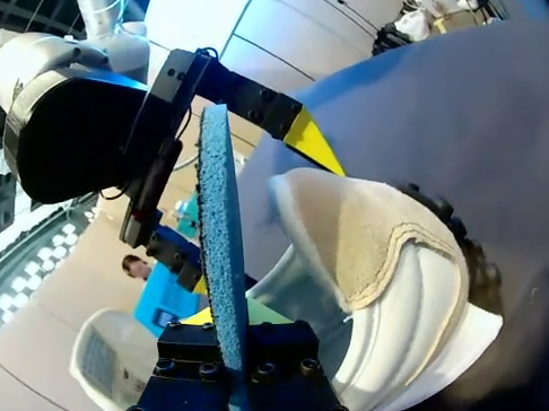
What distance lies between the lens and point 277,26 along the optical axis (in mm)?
1648

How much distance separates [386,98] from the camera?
9.94 inches

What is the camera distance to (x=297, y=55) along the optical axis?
179.3 centimetres

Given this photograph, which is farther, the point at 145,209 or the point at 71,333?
the point at 71,333

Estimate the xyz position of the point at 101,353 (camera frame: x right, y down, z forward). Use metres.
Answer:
(-0.084, 0.077, 0.079)

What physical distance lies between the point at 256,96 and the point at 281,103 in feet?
0.044

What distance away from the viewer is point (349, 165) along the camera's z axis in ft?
0.891

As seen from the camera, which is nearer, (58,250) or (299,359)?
(299,359)

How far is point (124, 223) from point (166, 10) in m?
1.744

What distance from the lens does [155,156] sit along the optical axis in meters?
0.126

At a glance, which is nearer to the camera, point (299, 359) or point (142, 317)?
point (299, 359)

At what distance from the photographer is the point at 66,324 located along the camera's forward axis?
1.277 m

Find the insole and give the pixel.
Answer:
[221, 235]

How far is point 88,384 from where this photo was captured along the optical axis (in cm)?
5.5

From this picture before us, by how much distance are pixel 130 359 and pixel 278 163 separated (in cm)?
49.1

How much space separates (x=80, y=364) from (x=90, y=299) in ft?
8.057

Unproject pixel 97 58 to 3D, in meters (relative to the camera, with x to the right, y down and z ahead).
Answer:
(-0.136, -0.122, 0.125)

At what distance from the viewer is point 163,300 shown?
479mm
